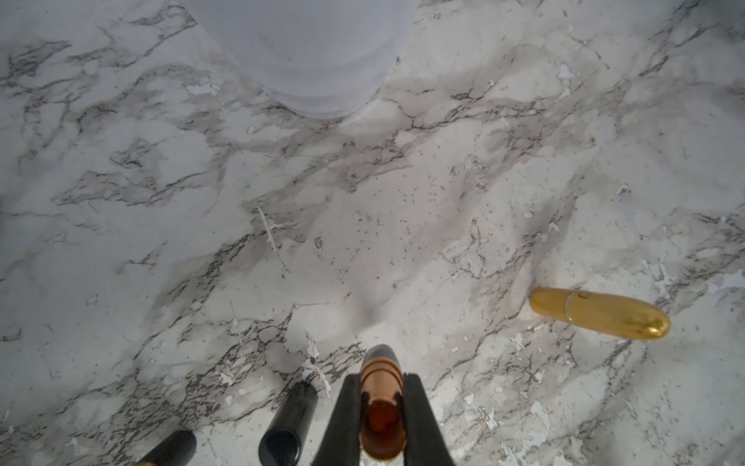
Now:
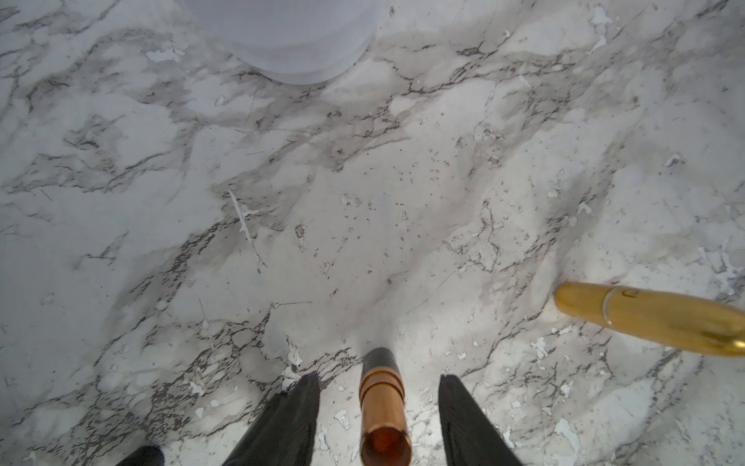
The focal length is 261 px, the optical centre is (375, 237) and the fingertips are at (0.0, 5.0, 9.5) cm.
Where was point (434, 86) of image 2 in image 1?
[432, 124]
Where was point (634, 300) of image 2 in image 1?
[586, 301]
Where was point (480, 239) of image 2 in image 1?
[469, 251]
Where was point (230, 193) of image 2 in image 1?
[259, 209]
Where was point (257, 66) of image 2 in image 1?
[283, 101]
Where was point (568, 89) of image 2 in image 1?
[540, 130]
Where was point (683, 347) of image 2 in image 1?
[620, 336]
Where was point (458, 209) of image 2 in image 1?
[452, 226]
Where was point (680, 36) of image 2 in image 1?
[627, 91]
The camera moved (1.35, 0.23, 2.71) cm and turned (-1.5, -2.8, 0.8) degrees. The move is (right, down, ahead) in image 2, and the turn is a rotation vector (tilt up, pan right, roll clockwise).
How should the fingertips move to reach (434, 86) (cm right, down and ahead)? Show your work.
Match in image 1: (432, 124)
Lens distortion: small
Corrected for the turn = (432, 124) rotated by (1.5, 2.8, -0.8) degrees = (445, 113)
Parallax in y = 113 - 86 = 27 px
Pixels from centre = 113 - 237 = -124 px
Depth = (focal length · move down - pixels from centre · move ahead) / parallax = (261 · 0.23 - (-124) · 2.71) / 27 = (60.03 - (-336.04)) / 27 = 396.07 / 27 = 14.7 cm
Right of the camera ≈ 3.3 cm
Down from the camera ≈ -7.9 cm
From the fingertips = (right, down, depth) - fingertips = (3.3, -7.9, 14.7) - (0.0, 5.0, 9.5) = (3.3, -12.9, 5.2) cm
If I closed now, would that point be between the fingertips? no
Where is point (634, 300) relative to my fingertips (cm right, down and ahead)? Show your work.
Match in image 1: (586, 301)
Lens distortion: small
Corrected for the turn = (586, 301) rotated by (1.5, 2.8, -0.8) degrees = (607, 293)
Parallax in x = 607 - 634 = -27 px
Pixels from centre = 607 - 375 = 232 px
Depth = (focal length · move right - pixels from centre · move ahead) / parallax = (261 · 1.35 - 232 · 2.71) / (-27) = (352.35 - 628.72) / (-27) = -276.37 / (-27) = 10.2 cm
Right of the camera ≈ 10.1 cm
Down from the camera ≈ 2.3 cm
From the fingertips = (right, down, depth) - fingertips = (10.1, 2.3, 10.2) - (0.0, 5.0, 9.5) = (10.1, -2.7, 0.7) cm
If I closed now, would that point be between the fingertips? no
